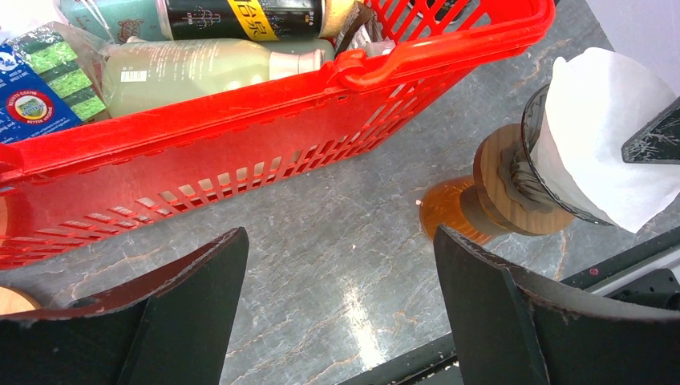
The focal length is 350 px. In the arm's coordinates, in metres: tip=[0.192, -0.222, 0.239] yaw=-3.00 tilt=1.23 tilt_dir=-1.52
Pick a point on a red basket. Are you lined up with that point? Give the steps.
Red basket: pixel (100, 178)
Where the gripper would land if it went straight down: (291, 282)
Offset right in the picture ≈ -0.121 m
Offset up in the picture ≈ 0.037 m
Picture right, in the arm's axes = (cos(yaw), sin(yaw)) = (cos(-3.00), sin(-3.00)) = (-0.990, -0.141)
Picture up, in the arm's axes = (-sin(yaw), cos(yaw)) = (0.141, -0.990)
Move = offset right · picture right + offset up · picture up = -0.121 · (-0.990, -0.141) + 0.037 · (0.141, -0.990) = (0.125, -0.020) m
New position = tip + move = (0.192, -0.222) + (0.125, -0.020) = (0.317, -0.242) m
Distance to move = √(0.125² + (-0.020)²) = 0.127 m
Lined up (within 0.02 m)? 0.127 ≥ 0.02, so no
